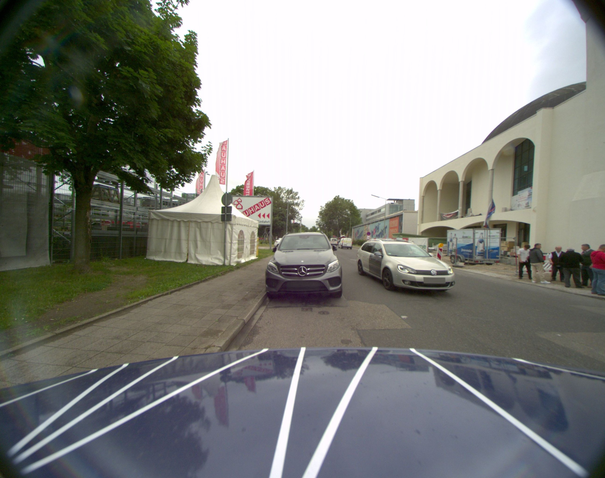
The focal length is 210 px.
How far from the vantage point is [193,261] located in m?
9.66

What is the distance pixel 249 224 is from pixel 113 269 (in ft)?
19.7

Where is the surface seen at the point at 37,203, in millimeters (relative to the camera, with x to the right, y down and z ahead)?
(-8289, -1187, 6614)

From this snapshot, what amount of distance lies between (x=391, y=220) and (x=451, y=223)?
66.6 ft

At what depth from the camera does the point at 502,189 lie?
69.3ft

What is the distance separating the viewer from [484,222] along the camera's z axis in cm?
2141

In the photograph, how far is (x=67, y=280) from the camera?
18.4 ft

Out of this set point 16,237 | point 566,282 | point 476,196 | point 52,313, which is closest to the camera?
point 52,313

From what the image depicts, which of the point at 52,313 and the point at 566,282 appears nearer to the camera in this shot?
the point at 52,313

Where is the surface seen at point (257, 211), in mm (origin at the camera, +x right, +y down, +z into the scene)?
(-4731, -3026, 21552)

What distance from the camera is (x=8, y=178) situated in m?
5.97

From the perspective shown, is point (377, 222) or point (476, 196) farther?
point (377, 222)

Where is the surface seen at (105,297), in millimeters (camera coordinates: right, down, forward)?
(-4683, 1325, 5025)

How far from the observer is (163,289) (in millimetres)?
5601

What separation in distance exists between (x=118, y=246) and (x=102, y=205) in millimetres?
1834

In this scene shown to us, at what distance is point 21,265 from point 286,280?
8.16 m

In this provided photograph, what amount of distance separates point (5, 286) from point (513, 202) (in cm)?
3128

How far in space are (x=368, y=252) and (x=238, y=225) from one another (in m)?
6.08

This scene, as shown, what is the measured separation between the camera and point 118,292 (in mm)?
5510

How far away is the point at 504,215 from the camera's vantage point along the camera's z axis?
1885 centimetres

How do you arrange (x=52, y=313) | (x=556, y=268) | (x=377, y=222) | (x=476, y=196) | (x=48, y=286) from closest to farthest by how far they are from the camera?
1. (x=52, y=313)
2. (x=48, y=286)
3. (x=556, y=268)
4. (x=476, y=196)
5. (x=377, y=222)

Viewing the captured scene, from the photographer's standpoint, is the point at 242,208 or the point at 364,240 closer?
the point at 242,208

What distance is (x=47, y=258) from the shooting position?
698cm
